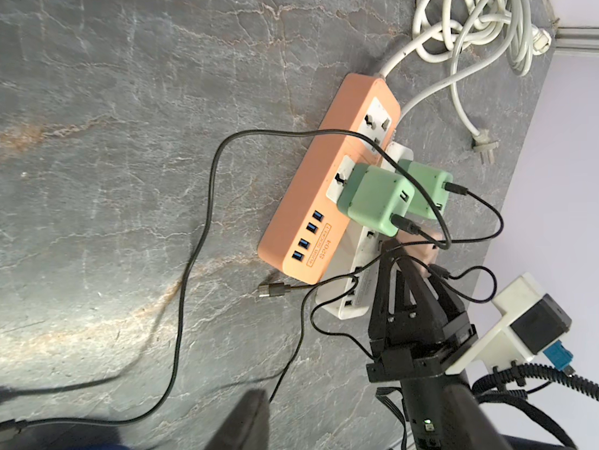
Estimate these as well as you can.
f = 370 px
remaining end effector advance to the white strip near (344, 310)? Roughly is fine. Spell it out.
Nineteen centimetres
